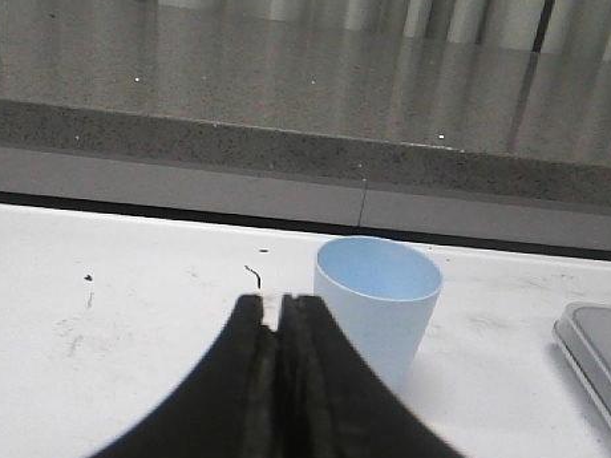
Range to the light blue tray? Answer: I can't answer that: there isn't a light blue tray in the photo.
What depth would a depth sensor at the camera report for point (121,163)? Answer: Estimated at 57.2 centimeters.
